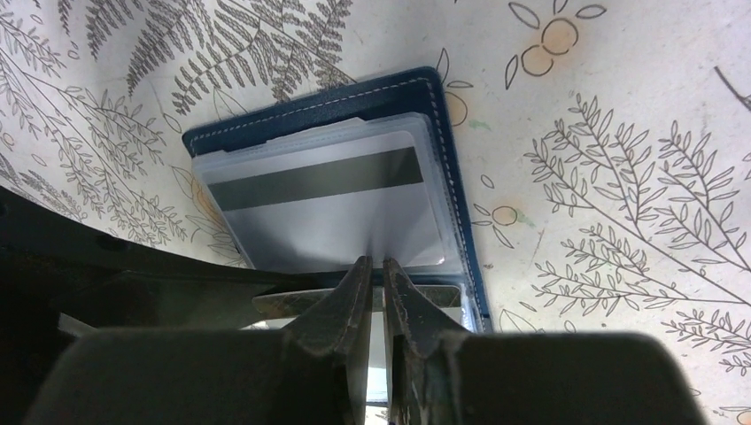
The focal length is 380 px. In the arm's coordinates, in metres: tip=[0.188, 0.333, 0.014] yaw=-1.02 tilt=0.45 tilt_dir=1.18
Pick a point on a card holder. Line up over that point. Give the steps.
Card holder: pixel (321, 154)
Going straight down, the gripper lands at: (382, 253)
Gap right in the picture ≈ -0.023 m
Gap up in the picture ≈ 0.040 m
Picture right, in the arm's axes = (cos(yaw), sin(yaw)) = (cos(-1.02), sin(-1.02)) = (0.523, -0.852)
Picture up, in the arm's axes = (-sin(yaw), cos(yaw)) = (0.852, 0.523)
Move = gap right × picture right + gap up × picture up = -0.023 × (0.523, -0.852) + 0.040 × (0.852, 0.523) = (0.022, 0.041) m
Target = tip + move = (0.188, 0.333) + (0.022, 0.041) = (0.210, 0.374) m
Length of the move = √(0.022² + 0.041²) = 0.047 m
Lined up before moving (within 0.02 m)? 0.047 ≥ 0.02, so no
